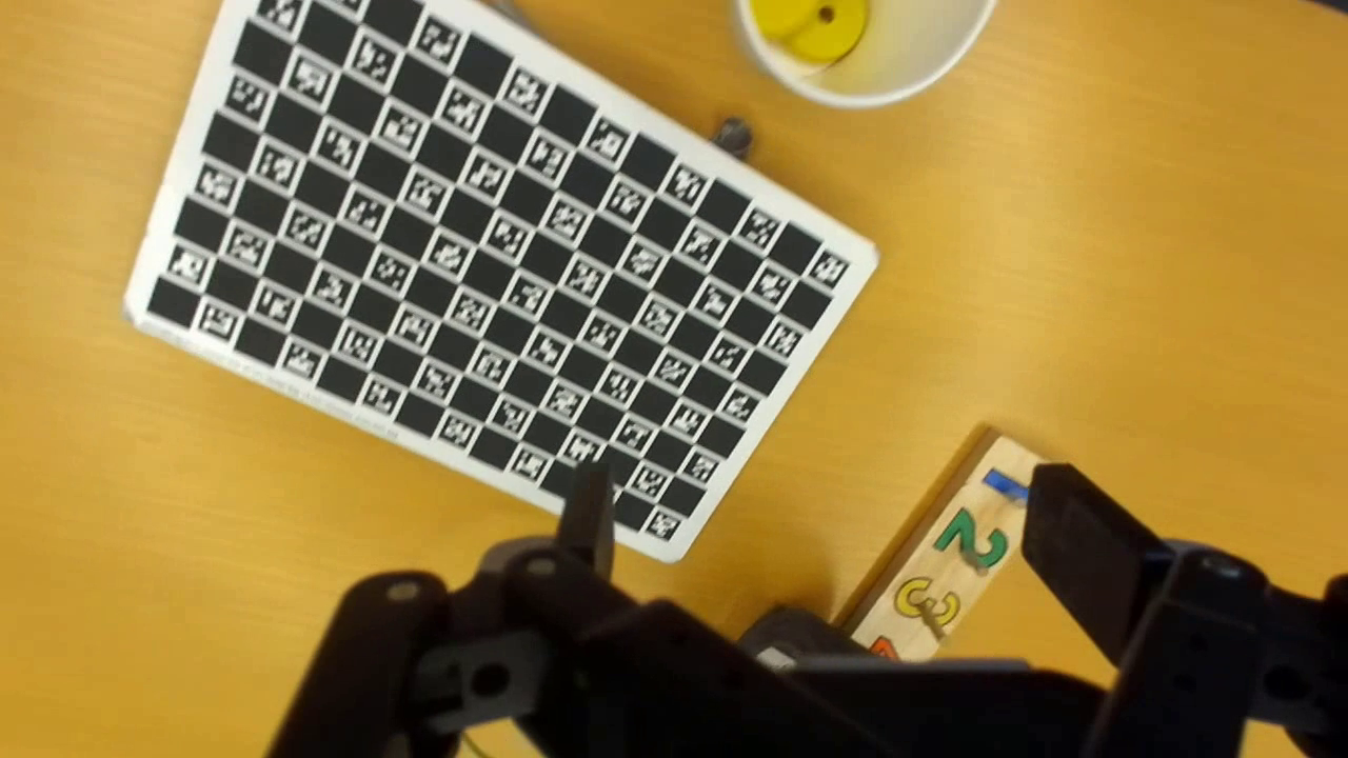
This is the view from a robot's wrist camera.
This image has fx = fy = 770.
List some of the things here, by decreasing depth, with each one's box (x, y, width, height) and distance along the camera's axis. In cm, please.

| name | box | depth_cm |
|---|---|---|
| wooden number puzzle board | [844, 431, 200, 231] | 43.3 |
| small dark metal knob | [712, 117, 41, 44] | 35.7 |
| black and white checkerboard | [125, 0, 751, 560] | 35.3 |
| white cup | [733, 0, 263, 108] | 29.9 |

